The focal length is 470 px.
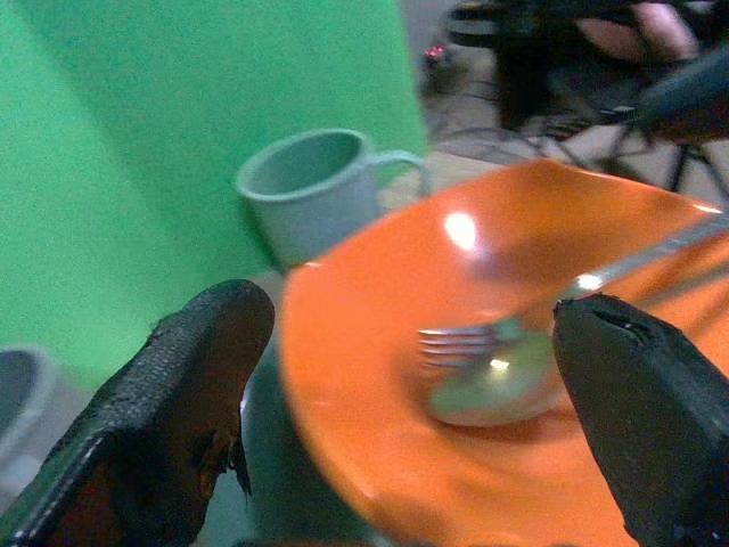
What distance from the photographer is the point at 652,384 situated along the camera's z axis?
69 millimetres

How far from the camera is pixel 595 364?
3.38 inches

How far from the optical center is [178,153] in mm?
283

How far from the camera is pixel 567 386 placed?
0.10 metres

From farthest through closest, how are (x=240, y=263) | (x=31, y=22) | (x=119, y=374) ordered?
(x=240, y=263) → (x=31, y=22) → (x=119, y=374)

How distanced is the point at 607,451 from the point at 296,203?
0.21 meters

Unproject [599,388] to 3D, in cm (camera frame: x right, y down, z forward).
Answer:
(4.2, 2.1, 8.5)

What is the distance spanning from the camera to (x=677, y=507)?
0.209 ft

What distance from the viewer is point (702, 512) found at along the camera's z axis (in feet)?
0.20

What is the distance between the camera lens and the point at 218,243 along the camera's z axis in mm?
318

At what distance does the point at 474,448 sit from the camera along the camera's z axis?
193mm

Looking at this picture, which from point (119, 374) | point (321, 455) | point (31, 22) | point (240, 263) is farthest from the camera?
point (240, 263)

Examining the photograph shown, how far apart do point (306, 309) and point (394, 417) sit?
6.2 centimetres

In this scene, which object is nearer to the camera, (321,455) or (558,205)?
(321,455)

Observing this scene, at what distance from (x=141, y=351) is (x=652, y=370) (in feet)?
0.25

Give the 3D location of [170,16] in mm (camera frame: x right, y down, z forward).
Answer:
(-112, -144, 255)

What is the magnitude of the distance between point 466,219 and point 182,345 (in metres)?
0.20

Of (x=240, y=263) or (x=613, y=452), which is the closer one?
(x=613, y=452)

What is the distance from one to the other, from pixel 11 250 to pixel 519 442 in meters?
0.27

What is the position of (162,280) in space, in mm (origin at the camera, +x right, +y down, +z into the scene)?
(-137, 4, 302)

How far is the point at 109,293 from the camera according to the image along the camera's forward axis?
0.28 meters

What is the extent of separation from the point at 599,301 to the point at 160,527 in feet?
0.27

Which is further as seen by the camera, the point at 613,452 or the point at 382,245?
the point at 382,245
